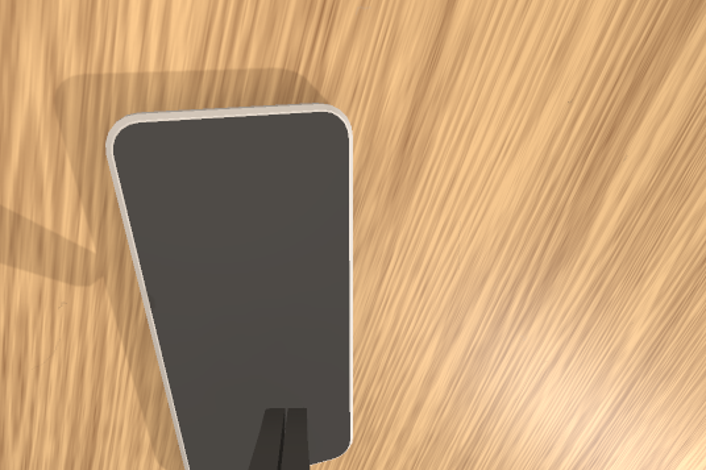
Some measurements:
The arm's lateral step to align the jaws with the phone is 0.014 metres left.
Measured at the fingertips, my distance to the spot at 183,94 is 0.101 metres.
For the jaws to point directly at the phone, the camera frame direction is up.
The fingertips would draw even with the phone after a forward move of 0.021 metres.
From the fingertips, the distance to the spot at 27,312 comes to 0.088 metres.
